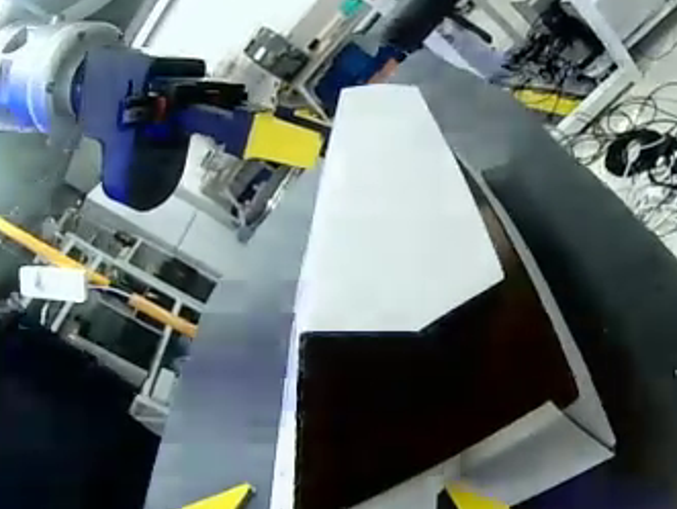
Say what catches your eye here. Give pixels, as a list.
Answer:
- box (387, 223)

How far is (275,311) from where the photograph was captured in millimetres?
447

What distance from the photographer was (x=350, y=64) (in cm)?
410.5

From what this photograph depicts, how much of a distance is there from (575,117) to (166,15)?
4555 millimetres

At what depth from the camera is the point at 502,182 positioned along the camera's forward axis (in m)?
0.233

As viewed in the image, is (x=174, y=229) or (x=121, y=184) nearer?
(x=121, y=184)

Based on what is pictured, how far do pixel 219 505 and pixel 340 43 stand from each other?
450.0 centimetres

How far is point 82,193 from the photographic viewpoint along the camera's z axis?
477.5cm

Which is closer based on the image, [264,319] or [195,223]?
[264,319]

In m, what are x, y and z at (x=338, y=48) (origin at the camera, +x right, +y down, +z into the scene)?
(-0.011, -2.122, 4.056)

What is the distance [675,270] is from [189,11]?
17.147 feet

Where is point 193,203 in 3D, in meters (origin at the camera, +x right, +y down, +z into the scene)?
(-1.660, -0.632, 4.789)

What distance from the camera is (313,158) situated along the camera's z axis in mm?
235

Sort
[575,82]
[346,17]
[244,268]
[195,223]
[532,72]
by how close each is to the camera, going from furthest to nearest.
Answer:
[195,223], [346,17], [532,72], [575,82], [244,268]

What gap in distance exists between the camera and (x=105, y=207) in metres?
3.855

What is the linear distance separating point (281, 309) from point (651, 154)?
116.2 centimetres

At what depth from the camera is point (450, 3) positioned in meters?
1.087

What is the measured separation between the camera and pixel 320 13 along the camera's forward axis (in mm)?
4134
